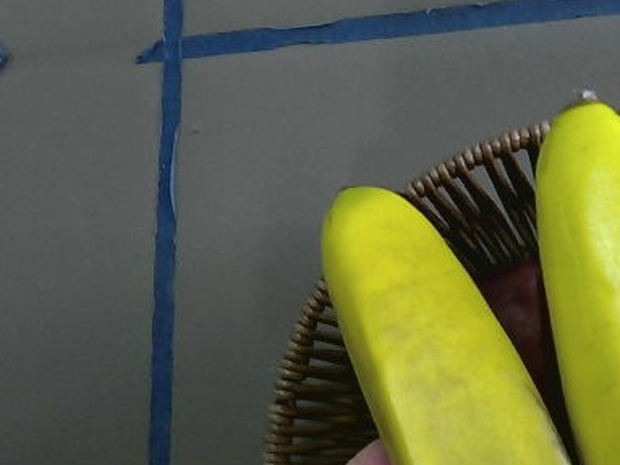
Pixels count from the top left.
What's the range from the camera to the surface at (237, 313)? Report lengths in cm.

about 29.9 cm

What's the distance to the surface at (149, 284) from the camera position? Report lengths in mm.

about 313 mm

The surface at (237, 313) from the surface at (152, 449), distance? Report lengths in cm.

about 6.5 cm

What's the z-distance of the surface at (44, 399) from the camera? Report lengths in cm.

about 32.4 cm

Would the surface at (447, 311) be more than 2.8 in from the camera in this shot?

yep

